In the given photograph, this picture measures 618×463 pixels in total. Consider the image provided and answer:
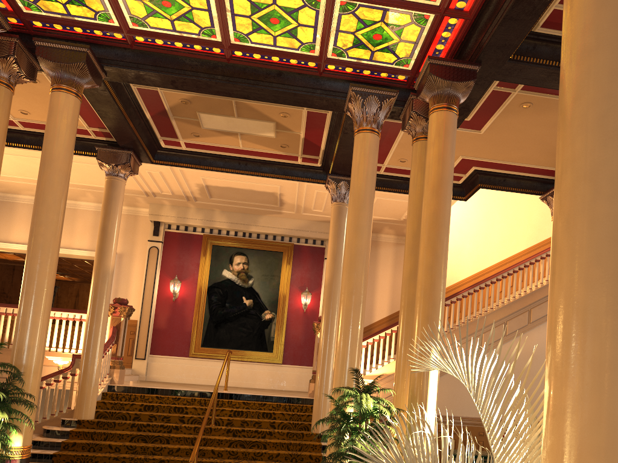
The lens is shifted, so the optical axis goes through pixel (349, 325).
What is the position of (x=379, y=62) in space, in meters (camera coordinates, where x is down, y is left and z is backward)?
(-3.47, -0.34, -6.95)

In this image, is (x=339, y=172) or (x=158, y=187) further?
(x=158, y=187)

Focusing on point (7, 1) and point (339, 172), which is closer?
point (7, 1)

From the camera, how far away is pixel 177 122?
9.13 m

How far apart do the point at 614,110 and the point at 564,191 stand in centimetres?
22

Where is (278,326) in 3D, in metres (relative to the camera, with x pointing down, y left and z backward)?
(0.04, 2.02, -14.74)

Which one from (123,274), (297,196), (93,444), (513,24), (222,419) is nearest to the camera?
(513,24)

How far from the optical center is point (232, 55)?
699cm

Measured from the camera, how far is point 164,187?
12.9 m

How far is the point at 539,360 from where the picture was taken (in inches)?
472

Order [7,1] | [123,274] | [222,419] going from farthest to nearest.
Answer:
[123,274], [222,419], [7,1]

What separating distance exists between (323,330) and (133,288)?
7.25 metres

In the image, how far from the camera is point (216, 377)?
14.4 metres

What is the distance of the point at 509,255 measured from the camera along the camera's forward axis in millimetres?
16152

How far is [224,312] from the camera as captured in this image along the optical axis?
47.9 ft

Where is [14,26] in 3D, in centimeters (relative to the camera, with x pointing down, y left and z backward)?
(-382, 434, -671)

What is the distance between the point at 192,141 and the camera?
9.84m

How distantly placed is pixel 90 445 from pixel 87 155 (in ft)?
18.2

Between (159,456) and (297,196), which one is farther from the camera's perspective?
(297,196)

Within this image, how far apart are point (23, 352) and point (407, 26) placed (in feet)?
19.5

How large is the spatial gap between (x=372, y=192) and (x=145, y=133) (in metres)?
4.93

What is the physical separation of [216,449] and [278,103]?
18.4ft

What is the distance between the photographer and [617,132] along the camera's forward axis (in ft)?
4.34
